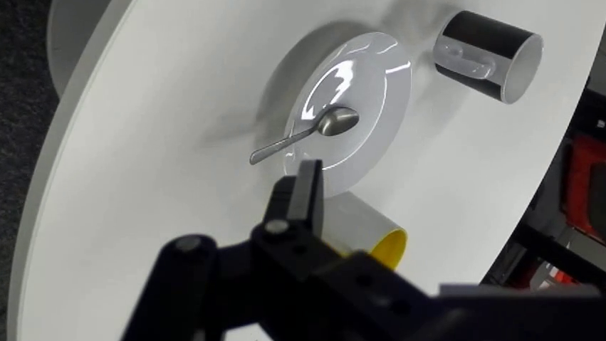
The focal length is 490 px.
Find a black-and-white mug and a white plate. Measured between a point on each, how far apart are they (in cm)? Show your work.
Black-and-white mug: at (486, 50), depth ≈ 55.1 cm
White plate: at (359, 80), depth ≈ 50.8 cm
Offset across the image ≈ 14.8 cm
Depth offset = 55.1 - 50.8 = 4.3 cm
Straight-line distance = √(offset across the image² + depth offset²) = √(14.8² + 4.3²) = 15.4 cm
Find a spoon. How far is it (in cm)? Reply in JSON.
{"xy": [337, 118], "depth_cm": 49.5}
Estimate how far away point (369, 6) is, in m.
0.475
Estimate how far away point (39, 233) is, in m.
0.326
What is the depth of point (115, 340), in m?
0.419
